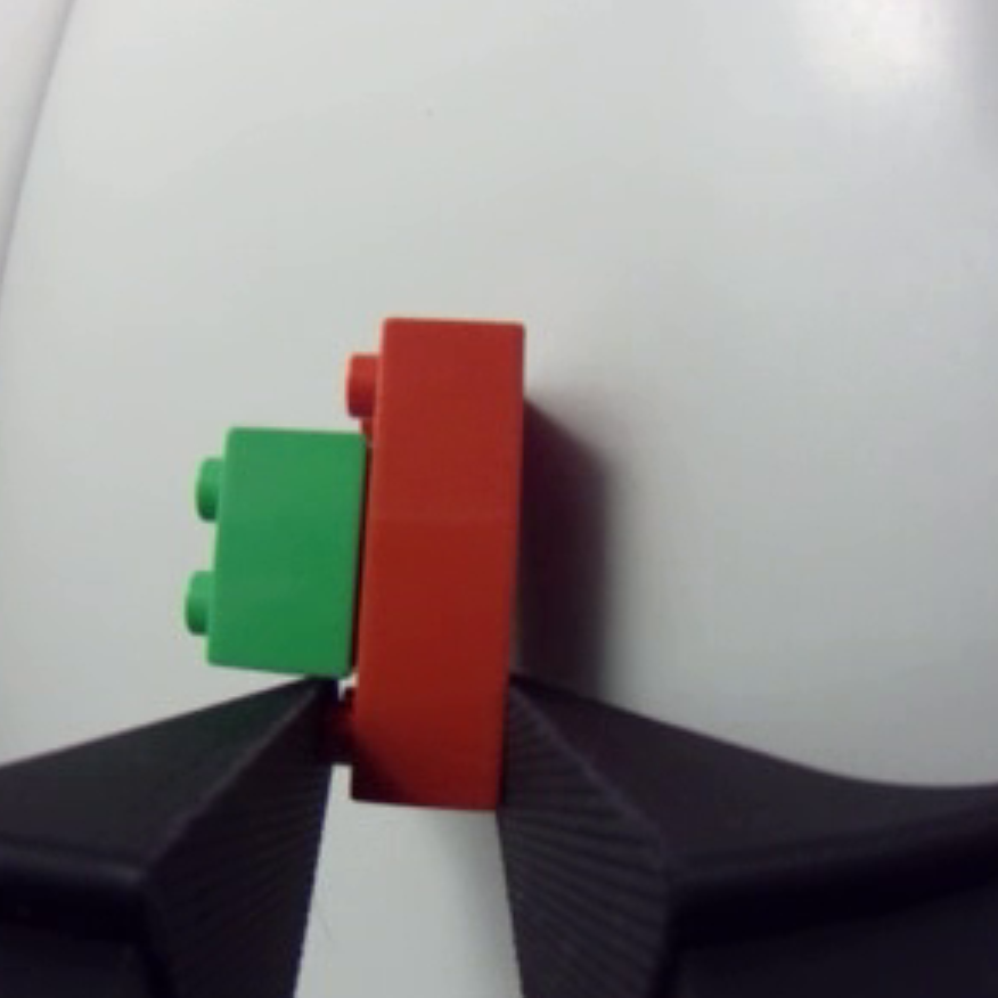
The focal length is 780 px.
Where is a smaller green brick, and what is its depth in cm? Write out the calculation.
Pixel: (271, 606)
Opposite edges: (265, 668), (284, 433)
Span in pixels = sqrt((284 - 265)**2 + (668 - 433)**2) = 236 px
Real span ~ 3.5 cm
Depth = focal length * real span / span in pixels = 780 * 3.5 / 236 = 11.6 cm
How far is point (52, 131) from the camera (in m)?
0.517
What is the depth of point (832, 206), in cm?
8.6
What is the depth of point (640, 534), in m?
0.108
